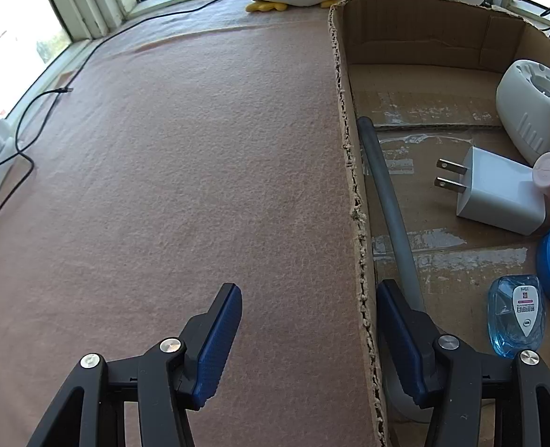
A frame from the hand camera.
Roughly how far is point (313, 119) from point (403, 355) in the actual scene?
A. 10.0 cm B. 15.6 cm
B

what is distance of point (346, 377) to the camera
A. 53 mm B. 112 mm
B

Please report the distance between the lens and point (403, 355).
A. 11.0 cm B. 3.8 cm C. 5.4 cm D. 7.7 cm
D

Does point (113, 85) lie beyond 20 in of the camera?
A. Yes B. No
B

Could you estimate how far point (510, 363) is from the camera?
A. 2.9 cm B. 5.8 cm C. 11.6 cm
B

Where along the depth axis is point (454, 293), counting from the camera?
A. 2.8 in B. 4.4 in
B

